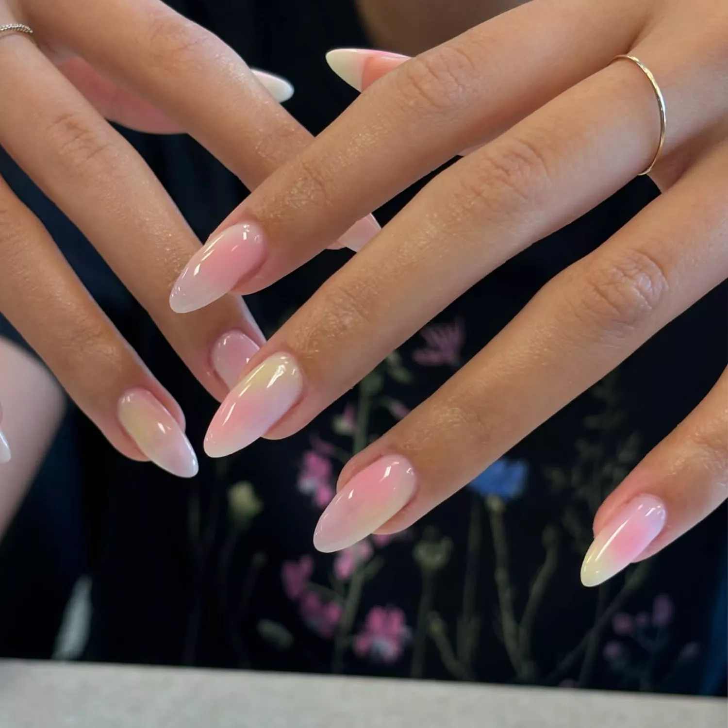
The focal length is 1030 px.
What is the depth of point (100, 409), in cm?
16.5
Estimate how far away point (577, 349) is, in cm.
15.4
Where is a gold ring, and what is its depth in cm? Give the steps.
Location: (659, 104)
Edges: (635, 56), (656, 162)
Size in pixels = √((656 - 635)² + (162 - 56)²) = 108 px
Actual size ≈ 1.7 cm
Depth = focal length · actual size / size in pixels = 1030 · 1.7 / 108 = 16.2 cm
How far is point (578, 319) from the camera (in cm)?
15.4
